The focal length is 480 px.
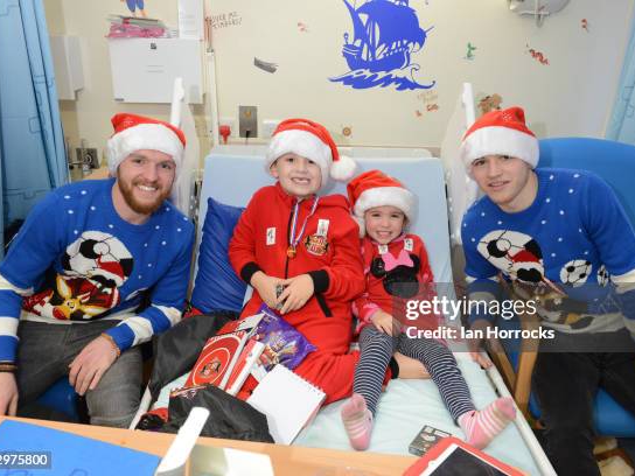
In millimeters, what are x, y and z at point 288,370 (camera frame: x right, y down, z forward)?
(-90, 419, 1507)

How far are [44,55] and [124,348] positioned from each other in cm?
150

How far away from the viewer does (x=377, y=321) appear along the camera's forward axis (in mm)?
1739

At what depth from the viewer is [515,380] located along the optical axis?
1563mm

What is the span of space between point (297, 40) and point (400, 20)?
2.02 feet

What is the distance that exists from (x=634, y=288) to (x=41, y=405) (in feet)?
6.22

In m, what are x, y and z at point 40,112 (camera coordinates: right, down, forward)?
(-1.29, -0.58, 2.24)

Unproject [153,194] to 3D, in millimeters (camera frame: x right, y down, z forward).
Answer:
(-537, -143, 1573)

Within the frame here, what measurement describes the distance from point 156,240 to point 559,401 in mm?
1390

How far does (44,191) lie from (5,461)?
1762 mm

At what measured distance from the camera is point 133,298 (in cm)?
170

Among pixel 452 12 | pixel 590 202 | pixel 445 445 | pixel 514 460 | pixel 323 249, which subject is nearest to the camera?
pixel 445 445

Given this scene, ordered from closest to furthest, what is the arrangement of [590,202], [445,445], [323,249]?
[445,445], [590,202], [323,249]

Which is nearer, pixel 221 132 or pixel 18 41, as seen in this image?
pixel 18 41

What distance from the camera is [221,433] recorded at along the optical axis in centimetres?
121

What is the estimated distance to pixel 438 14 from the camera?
275 centimetres

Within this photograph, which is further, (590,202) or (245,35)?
(245,35)

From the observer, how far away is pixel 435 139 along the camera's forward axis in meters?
3.00

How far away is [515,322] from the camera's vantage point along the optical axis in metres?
1.67

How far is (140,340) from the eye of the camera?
63.2 inches

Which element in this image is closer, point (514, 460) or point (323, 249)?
point (514, 460)

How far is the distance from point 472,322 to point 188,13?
2.30 metres

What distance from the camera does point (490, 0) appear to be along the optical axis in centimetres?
271
